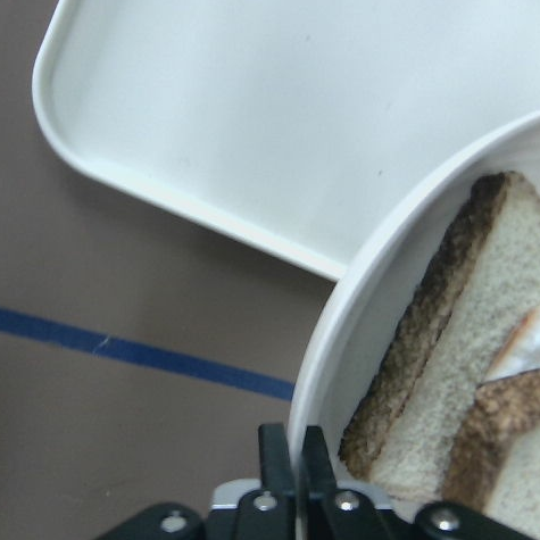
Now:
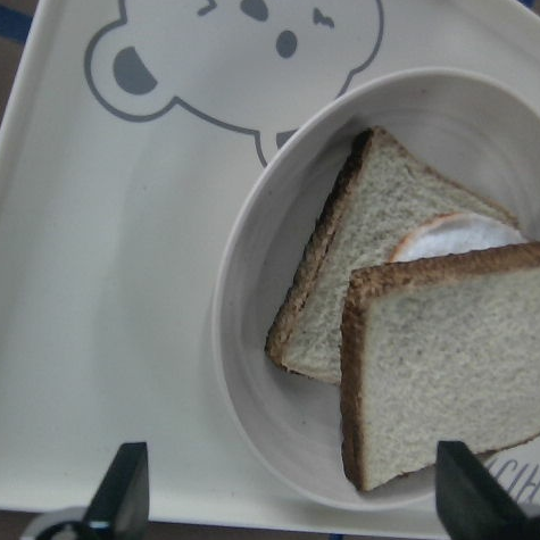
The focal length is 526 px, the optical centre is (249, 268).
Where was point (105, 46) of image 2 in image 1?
out of view
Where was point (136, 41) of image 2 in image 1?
out of view
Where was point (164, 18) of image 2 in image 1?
out of view
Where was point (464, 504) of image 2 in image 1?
on the gripper
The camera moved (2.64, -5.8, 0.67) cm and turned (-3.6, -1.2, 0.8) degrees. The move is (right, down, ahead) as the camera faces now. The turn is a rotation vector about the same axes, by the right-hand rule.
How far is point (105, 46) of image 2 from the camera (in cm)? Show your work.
In image 1: out of view, so can't triangulate
Depth by eye ≈ 20.1 cm
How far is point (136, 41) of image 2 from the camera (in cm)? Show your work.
In image 1: out of view, so can't triangulate
Depth by eye ≈ 20.5 cm
